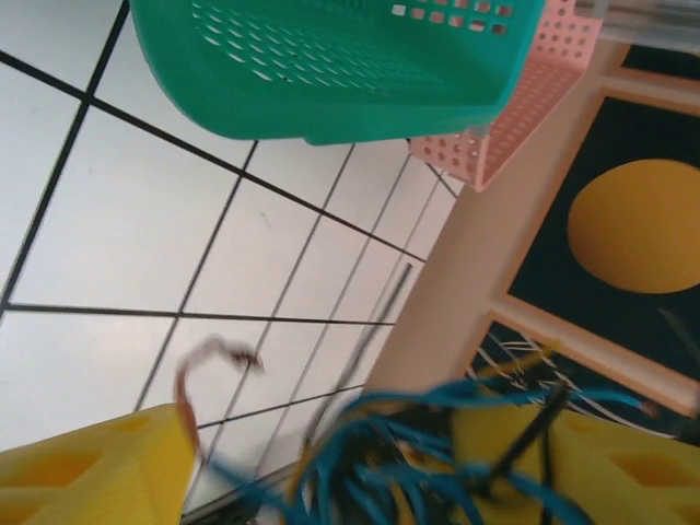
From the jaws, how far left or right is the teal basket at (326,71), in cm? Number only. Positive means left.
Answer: 1.1
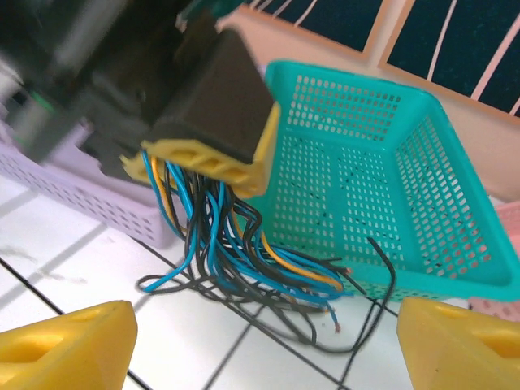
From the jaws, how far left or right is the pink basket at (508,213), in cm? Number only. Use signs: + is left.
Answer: -30.5
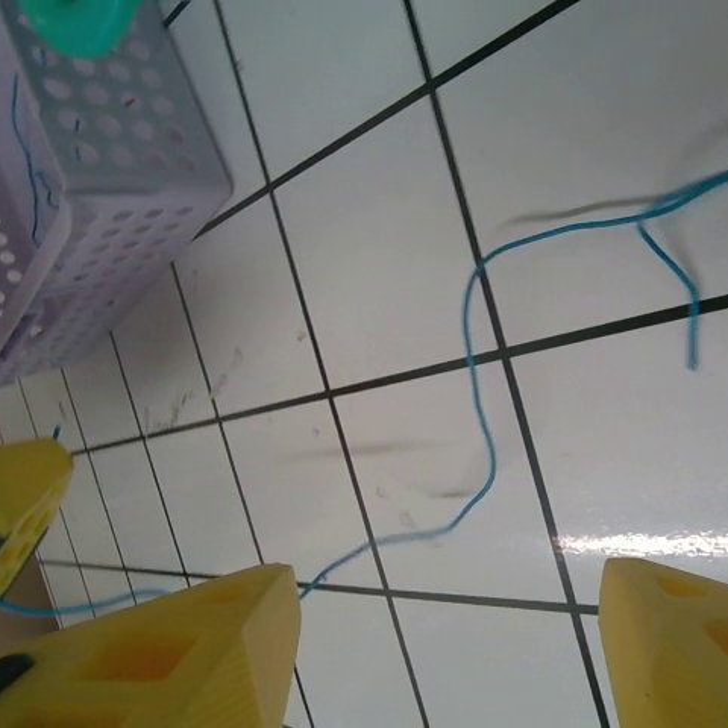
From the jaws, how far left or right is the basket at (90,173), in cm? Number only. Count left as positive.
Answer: 13.9
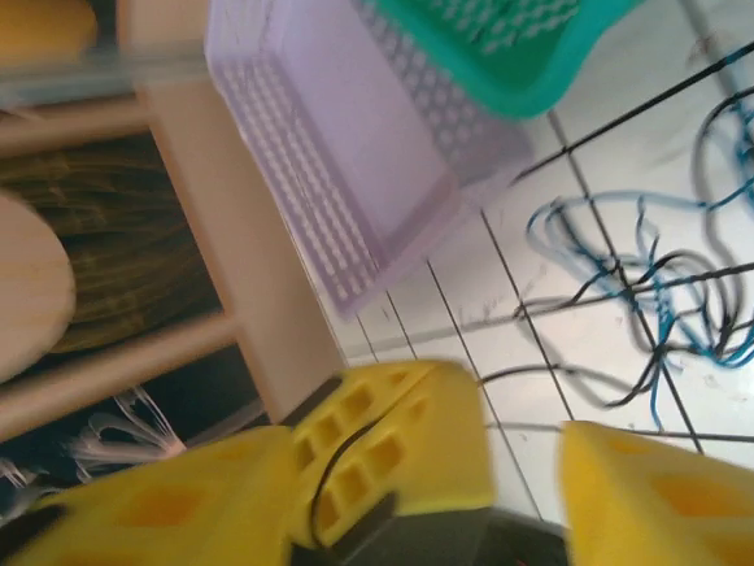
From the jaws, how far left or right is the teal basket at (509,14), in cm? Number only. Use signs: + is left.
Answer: -4.5
